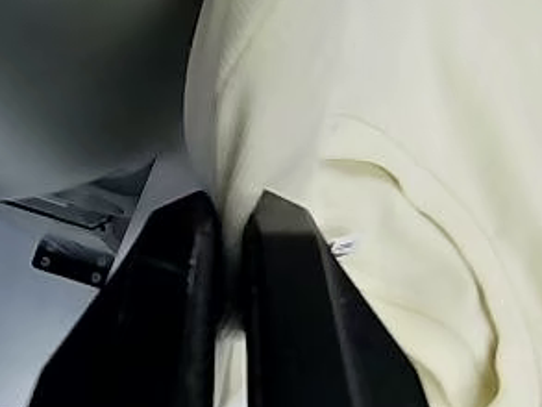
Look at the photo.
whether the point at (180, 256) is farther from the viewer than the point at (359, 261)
no
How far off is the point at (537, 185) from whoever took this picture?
23.3 cm
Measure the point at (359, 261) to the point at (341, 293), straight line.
13.9 cm
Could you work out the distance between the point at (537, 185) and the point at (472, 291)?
5.3 cm
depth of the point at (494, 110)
23.6 cm
